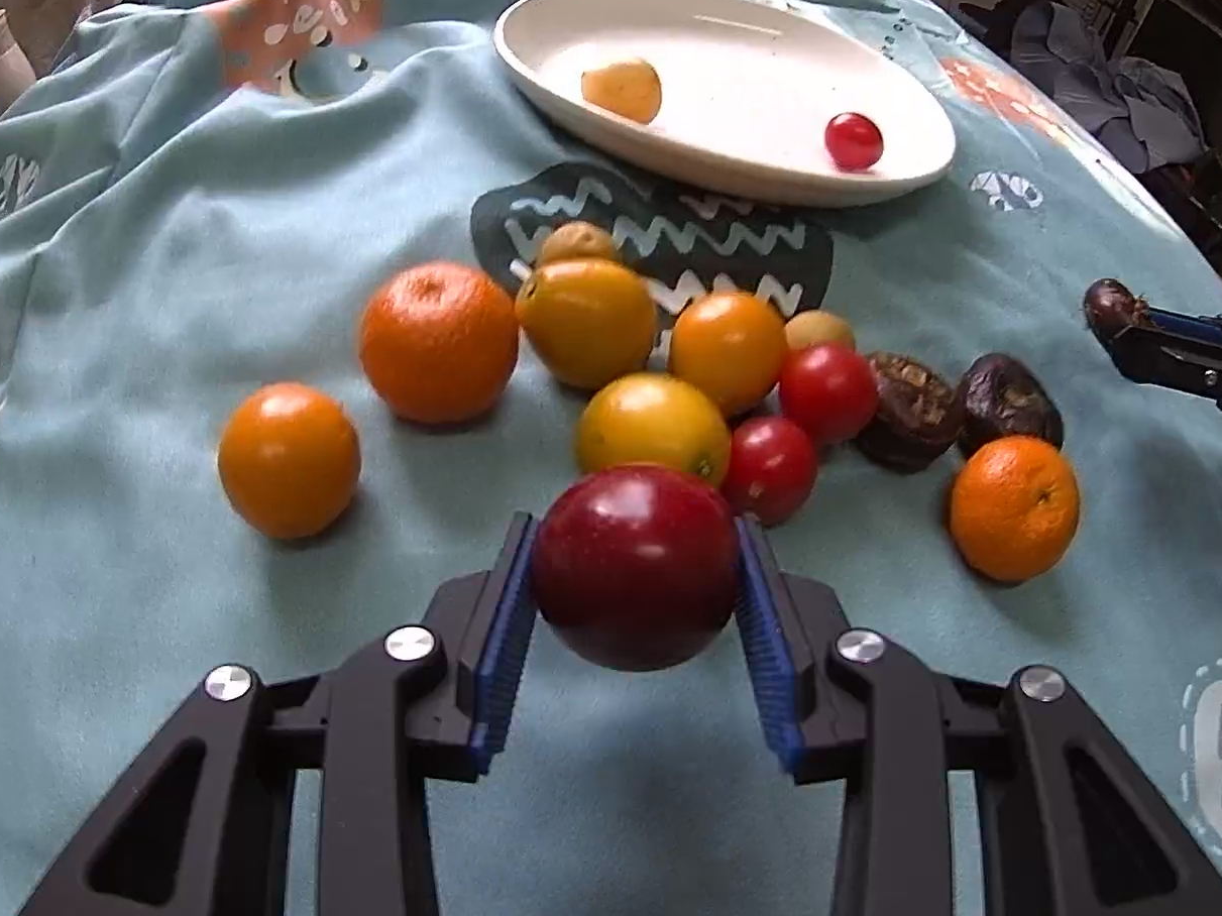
What's the 3D distance the tablecloth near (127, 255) to the red plum near (633, 561) in mm? Answer in JSON.
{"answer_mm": 229}
How much distance separates the camera from the red plum in mm? Answer in JSON.
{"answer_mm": 93}
Is the red plum more than 17 millimetres in width? Answer in JSON.
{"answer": true}
